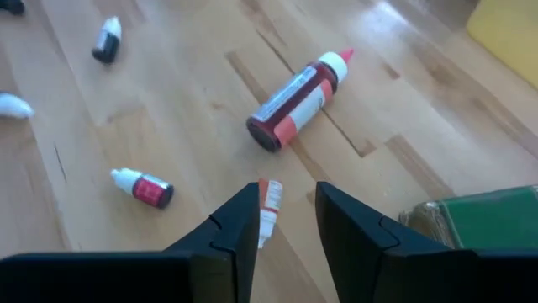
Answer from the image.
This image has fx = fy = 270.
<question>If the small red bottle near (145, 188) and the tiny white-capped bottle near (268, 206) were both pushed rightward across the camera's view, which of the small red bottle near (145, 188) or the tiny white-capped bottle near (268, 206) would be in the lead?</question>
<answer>the tiny white-capped bottle</answer>
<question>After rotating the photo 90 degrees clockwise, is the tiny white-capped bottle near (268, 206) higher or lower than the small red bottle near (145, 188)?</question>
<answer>lower</answer>
